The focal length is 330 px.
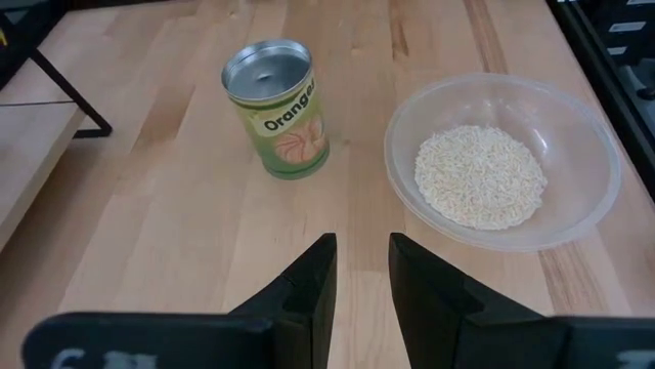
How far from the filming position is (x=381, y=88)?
1.168 ft

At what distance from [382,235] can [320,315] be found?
0.669 ft

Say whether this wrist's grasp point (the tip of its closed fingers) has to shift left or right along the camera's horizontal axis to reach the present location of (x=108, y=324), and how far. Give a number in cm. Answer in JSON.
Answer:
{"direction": "left", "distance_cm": 3.4}

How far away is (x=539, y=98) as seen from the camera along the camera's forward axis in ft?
0.870

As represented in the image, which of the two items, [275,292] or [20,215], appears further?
[20,215]

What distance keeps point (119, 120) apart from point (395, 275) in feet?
1.330

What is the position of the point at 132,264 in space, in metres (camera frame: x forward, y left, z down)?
(0.279, 0.168, 0.065)

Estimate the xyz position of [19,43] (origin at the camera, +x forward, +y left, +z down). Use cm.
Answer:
(29.0, 27.4, -12.7)

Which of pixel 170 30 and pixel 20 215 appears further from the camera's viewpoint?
pixel 170 30

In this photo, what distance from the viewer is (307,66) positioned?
9.47 inches

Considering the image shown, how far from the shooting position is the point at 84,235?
302 millimetres

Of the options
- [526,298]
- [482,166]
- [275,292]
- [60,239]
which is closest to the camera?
[275,292]

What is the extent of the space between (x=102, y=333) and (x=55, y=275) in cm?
33.1

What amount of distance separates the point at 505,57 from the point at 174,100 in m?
0.378

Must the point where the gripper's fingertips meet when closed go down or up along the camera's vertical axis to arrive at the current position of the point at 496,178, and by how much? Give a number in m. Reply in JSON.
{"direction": "up", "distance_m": 0.026}

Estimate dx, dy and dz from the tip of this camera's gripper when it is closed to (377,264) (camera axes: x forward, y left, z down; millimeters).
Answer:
(144, -25, 40)

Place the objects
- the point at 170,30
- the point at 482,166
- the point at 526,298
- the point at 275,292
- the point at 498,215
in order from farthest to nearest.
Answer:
1. the point at 170,30
2. the point at 482,166
3. the point at 498,215
4. the point at 526,298
5. the point at 275,292

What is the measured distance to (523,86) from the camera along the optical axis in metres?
0.268

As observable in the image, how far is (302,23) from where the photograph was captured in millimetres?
442

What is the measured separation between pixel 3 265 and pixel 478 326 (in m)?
0.402

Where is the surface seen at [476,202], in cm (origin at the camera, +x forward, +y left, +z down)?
(25.7, -11.3, 1.1)

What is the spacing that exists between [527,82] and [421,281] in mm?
262

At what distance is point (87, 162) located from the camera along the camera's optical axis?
1.157ft

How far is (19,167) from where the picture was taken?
0.297m

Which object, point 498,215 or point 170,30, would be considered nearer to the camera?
point 498,215

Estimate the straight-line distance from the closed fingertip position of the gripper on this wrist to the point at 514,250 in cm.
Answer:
14.1

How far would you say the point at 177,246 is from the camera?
0.931ft
